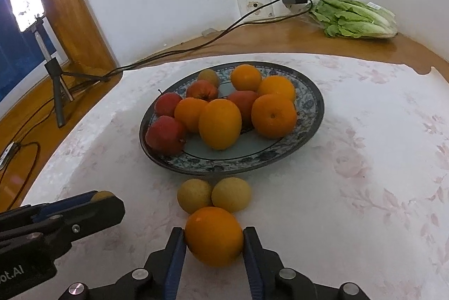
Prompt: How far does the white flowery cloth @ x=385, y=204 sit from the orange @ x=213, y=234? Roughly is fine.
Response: 12 centimetres.

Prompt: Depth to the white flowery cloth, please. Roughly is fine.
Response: 12 centimetres.

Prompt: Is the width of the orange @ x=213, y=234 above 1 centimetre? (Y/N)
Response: Y.

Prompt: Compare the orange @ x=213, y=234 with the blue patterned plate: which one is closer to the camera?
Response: The orange.

